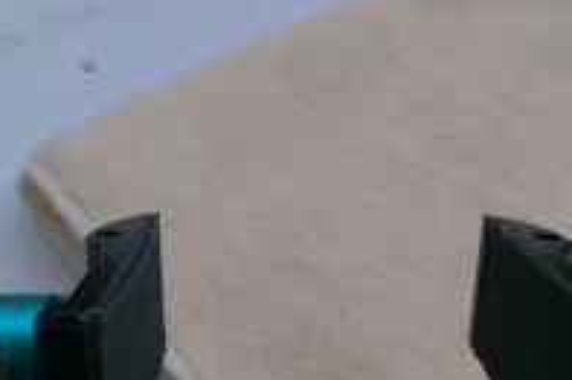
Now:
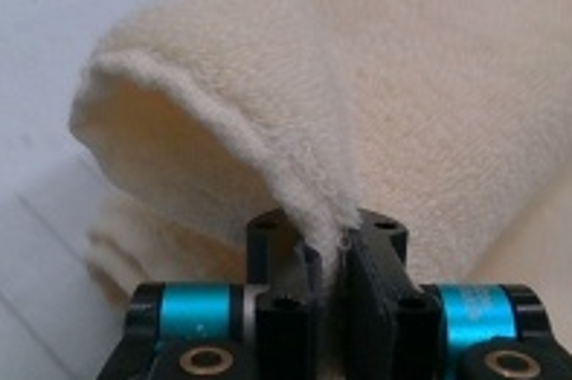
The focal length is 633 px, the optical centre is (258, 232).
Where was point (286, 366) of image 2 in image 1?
on the gripper
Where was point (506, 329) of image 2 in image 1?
on the gripper
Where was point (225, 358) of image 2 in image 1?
on the gripper
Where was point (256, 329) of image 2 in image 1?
on the gripper
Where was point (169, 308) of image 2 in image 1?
on the gripper
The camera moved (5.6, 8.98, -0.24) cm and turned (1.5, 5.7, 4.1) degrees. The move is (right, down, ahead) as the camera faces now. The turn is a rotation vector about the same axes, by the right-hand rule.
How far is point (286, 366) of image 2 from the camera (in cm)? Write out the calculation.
Match in image 1: it moves with the camera, so can't triangulate
Depth by eye: about 8.2 cm
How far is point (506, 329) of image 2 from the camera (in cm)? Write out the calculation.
Match in image 1: it moves with the camera, so can't triangulate
Depth by eye: about 8.1 cm
